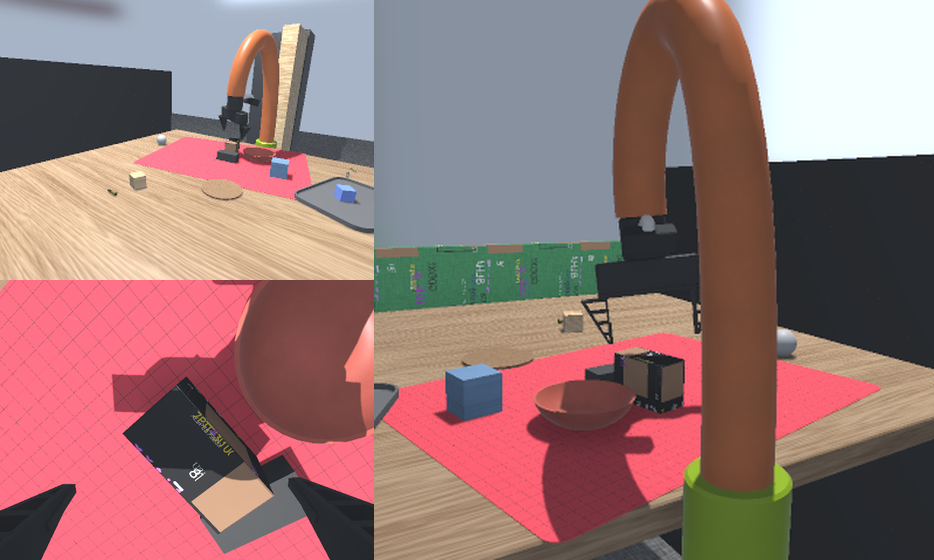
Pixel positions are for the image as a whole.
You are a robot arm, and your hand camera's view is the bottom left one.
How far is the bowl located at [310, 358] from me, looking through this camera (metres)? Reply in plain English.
From the viewpoint of this photo, the bowl located at [310, 358] is 0.173 m away.

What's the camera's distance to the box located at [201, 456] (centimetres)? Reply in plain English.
In camera coordinates, the box located at [201, 456] has a depth of 13.9 cm.

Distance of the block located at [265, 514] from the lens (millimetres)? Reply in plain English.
Measured from the camera, the block located at [265, 514] is 175 mm away.

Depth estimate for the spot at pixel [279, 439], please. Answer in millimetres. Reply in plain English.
Seen from the camera, the spot at pixel [279, 439] lies at a depth of 192 mm.

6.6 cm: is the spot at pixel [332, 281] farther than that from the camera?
Yes.

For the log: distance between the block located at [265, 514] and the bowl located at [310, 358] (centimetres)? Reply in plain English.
The segment joining the block located at [265, 514] and the bowl located at [310, 358] has a length of 10.8 cm.

